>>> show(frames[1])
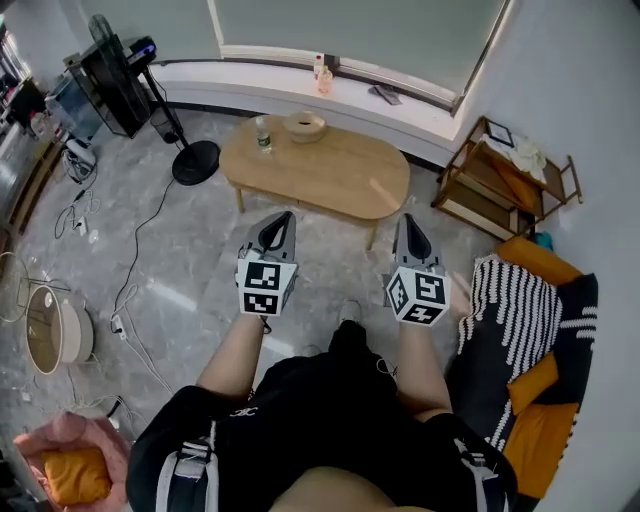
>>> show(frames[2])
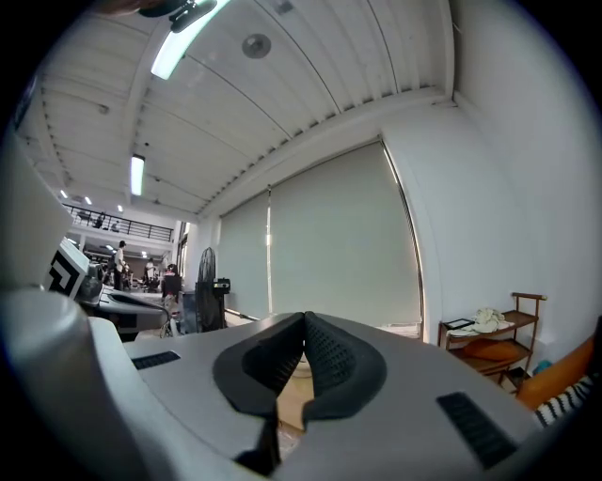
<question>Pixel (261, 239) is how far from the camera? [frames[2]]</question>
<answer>Approximately 2.4 meters.</answer>
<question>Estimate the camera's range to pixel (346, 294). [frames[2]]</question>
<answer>About 1.5 meters from the camera.</answer>
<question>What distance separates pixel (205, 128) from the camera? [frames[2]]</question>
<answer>Its depth is about 1.5 meters.</answer>
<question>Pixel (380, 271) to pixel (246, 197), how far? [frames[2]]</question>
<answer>Estimated: 2.8 meters.</answer>
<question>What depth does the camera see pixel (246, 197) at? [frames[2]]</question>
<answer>Its depth is about 2.9 meters.</answer>
